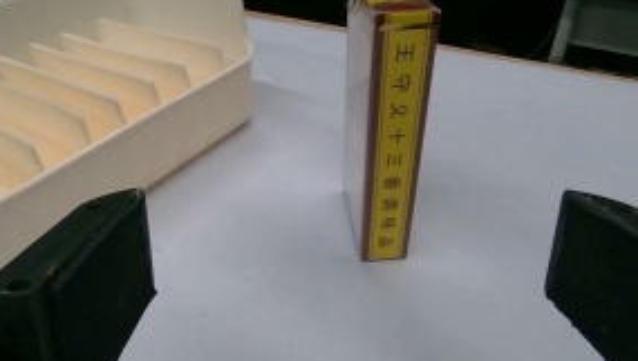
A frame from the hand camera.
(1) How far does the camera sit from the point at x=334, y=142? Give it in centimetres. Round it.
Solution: 33 centimetres.
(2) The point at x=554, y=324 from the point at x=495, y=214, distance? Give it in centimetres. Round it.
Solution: I get 7 centimetres.
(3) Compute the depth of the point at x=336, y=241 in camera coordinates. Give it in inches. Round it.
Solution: The point at x=336, y=241 sits about 10 inches away.
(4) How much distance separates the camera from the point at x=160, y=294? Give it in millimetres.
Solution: Its depth is about 224 millimetres.
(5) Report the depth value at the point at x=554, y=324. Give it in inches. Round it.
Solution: It's about 8 inches away.
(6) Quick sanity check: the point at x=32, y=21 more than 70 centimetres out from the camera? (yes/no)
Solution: no
